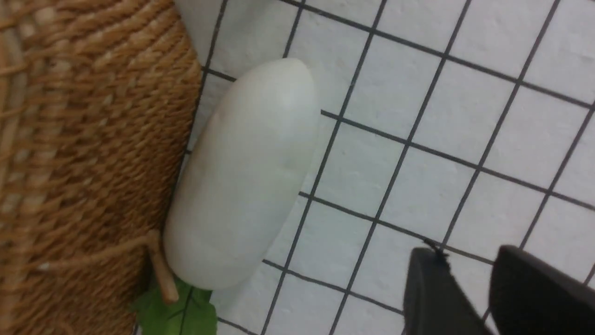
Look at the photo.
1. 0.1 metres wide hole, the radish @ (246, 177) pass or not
yes
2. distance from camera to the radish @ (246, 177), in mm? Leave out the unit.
194
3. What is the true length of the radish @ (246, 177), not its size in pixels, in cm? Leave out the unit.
13
